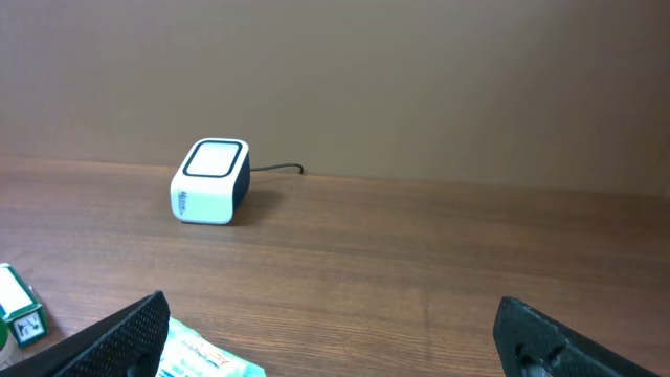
Looking down the gripper's axis, the fingertips are behind the green-and-white box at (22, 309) by 142 millimetres.
Relative to my fingers, the green-and-white box is on my left.
